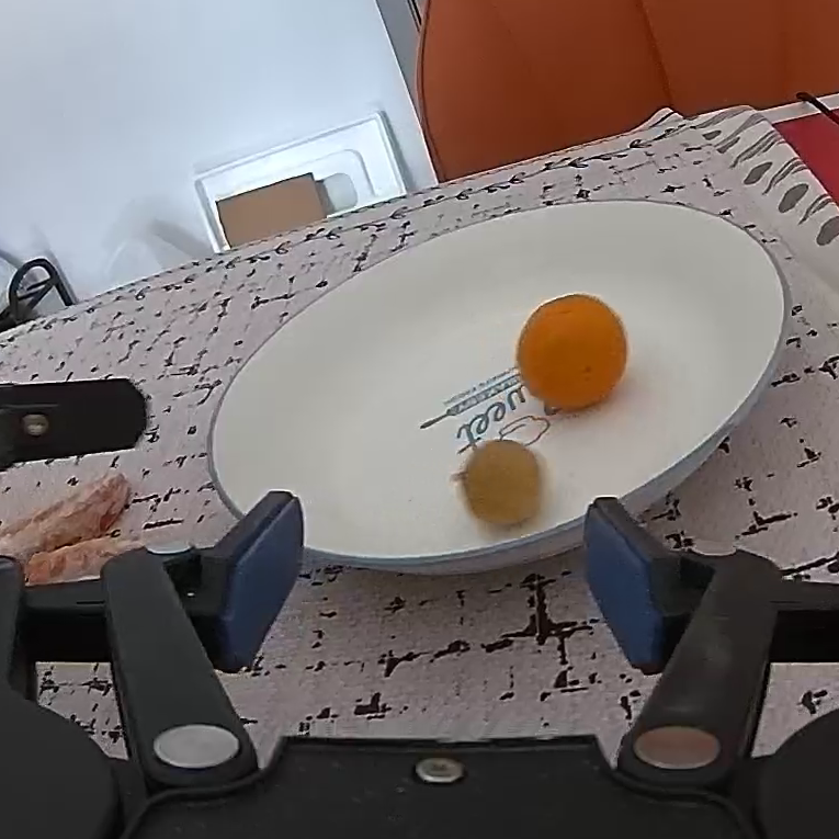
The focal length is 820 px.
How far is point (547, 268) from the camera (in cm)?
34.4
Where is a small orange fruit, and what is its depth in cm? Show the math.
Position in the image: (570, 355)
Edges: (571, 295), (571, 409)
Span in the image = 409 − 295 = 114 px
Real span ≈ 3.9 cm
Depth = focal length × real span ÷ span in the image = 820 × 3.9 ÷ 114 = 28.1 cm
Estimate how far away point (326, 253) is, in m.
0.503
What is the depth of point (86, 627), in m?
0.081
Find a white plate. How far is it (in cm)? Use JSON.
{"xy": [363, 405], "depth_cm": 32.4}
